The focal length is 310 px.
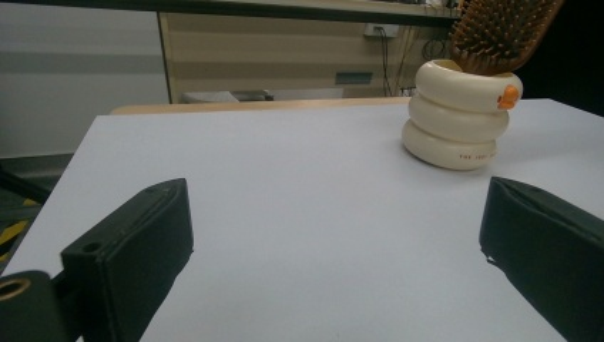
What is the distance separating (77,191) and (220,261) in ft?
0.472

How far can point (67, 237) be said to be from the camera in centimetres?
20.6

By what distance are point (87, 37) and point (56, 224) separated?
4.001 ft

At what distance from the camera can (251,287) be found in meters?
0.184

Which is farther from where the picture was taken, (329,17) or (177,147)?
(329,17)

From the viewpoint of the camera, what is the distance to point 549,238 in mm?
69

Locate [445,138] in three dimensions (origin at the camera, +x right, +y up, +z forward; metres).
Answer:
(0.147, 0.033, 0.318)

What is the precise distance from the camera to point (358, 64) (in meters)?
1.587

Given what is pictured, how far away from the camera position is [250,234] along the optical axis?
8.77 inches

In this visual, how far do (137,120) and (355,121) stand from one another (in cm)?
28.0

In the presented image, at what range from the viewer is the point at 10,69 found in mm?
1093

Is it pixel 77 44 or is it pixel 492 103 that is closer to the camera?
pixel 492 103

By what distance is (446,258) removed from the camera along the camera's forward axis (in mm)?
218

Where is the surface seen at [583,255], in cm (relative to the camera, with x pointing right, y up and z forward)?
(5.8, -1.7, 6.3)

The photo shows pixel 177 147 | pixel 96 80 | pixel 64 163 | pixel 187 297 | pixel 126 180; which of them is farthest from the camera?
pixel 64 163

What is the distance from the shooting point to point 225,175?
0.286 metres

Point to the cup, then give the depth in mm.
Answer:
(459, 113), 301 mm

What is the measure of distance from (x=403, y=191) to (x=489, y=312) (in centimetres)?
12.6
